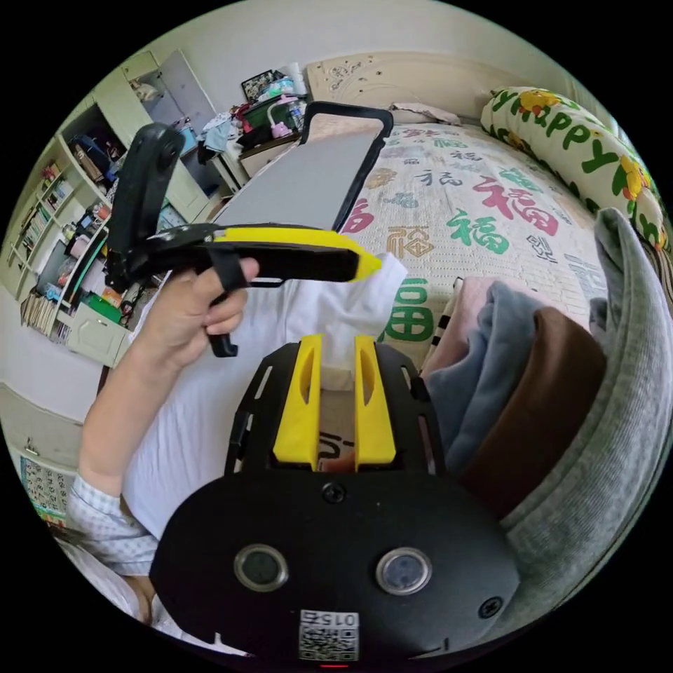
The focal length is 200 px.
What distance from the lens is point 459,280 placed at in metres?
0.195

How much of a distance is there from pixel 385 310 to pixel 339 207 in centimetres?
28.9

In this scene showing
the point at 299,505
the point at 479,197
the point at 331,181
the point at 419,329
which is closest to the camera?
the point at 299,505

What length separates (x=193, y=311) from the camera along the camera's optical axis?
11.9 cm

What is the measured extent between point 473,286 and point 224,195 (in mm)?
2946

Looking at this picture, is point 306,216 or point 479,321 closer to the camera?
point 479,321

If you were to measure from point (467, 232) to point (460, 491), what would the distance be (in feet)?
1.221

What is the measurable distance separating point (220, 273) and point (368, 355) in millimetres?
107

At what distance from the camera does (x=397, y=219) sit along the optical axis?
32.3 centimetres

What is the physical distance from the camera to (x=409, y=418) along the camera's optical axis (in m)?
0.070

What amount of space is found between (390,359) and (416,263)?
231 mm

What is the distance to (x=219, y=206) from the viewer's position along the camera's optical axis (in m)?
1.577

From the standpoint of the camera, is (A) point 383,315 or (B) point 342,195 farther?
(B) point 342,195

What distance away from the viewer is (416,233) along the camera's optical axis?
29.3 cm

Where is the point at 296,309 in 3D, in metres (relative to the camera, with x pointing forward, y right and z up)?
(0.275, -0.056, 0.046)

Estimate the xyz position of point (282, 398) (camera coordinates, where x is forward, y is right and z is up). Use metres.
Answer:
(0.078, -0.022, -0.023)

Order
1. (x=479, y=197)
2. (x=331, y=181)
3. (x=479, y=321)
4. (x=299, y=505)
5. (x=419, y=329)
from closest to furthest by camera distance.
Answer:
(x=299, y=505) → (x=479, y=321) → (x=419, y=329) → (x=479, y=197) → (x=331, y=181)

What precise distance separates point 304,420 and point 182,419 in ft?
1.050

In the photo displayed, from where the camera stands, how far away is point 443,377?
11.7 cm

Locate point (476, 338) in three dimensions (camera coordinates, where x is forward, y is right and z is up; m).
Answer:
(0.114, 0.095, 0.002)

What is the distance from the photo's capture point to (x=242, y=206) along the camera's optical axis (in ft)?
1.727

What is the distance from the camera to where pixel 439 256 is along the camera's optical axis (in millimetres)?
262

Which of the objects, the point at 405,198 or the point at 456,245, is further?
the point at 405,198
